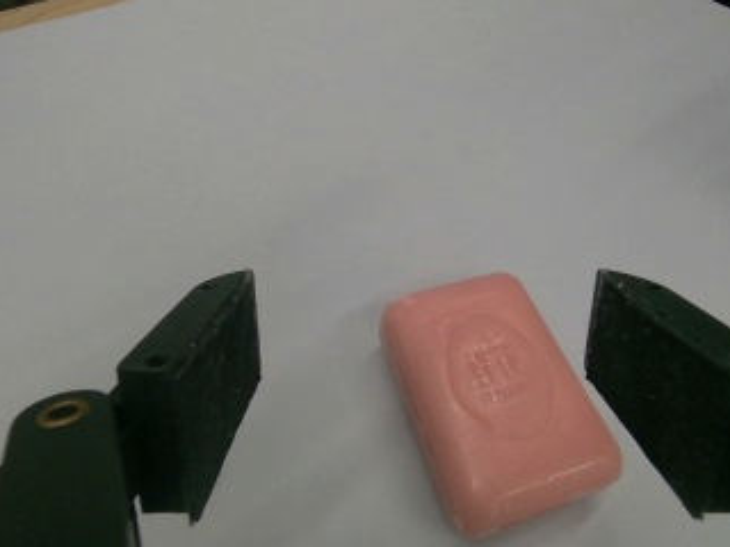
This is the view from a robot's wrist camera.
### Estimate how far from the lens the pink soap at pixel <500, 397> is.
14.8 centimeters.

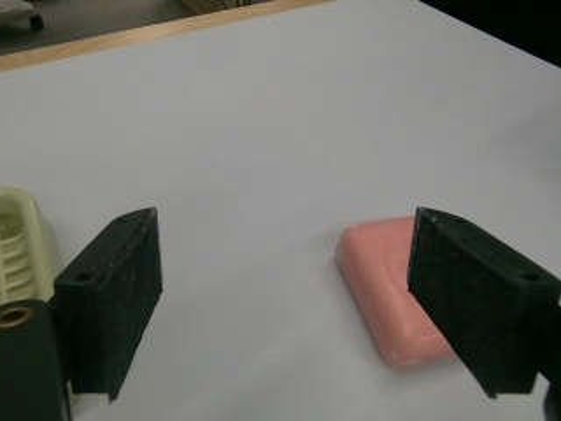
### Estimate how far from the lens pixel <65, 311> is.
6.3 centimeters.

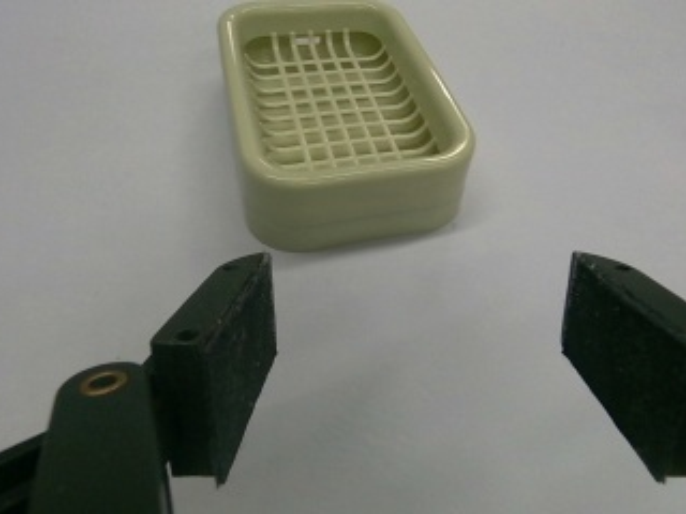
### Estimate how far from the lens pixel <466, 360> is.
15.0 centimeters.

